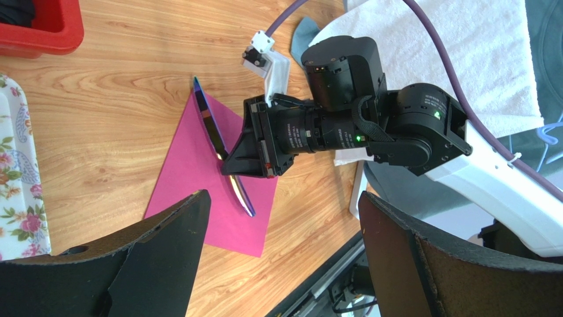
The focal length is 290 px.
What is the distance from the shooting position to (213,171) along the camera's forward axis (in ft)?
1.348

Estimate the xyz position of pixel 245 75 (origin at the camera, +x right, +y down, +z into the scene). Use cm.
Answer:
(-6.7, -14.3, 48.0)

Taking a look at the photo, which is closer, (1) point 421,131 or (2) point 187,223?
(2) point 187,223

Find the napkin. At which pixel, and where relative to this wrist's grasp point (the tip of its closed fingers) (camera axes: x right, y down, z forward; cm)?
[191, 178], offset (-12.5, 0.5, 23.3)

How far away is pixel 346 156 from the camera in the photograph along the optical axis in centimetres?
59.2

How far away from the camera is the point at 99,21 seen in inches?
12.46

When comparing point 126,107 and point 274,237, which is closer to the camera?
point 126,107

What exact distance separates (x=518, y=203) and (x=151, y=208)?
1.310 feet

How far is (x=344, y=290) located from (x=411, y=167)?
44.4cm

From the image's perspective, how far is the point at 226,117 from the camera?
43.8 centimetres

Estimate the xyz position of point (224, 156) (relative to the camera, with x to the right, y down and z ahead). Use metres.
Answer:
(-0.087, -0.007, 0.409)

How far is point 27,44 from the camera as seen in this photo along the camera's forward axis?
0.206 m

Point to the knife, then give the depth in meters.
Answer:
[215, 132], 0.400 meters

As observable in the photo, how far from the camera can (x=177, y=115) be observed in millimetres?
376

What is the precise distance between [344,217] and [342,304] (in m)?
0.186

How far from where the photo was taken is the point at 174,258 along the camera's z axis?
0.102m

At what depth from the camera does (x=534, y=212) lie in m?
0.288

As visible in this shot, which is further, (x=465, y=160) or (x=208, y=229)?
(x=208, y=229)

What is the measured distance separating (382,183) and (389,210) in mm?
529
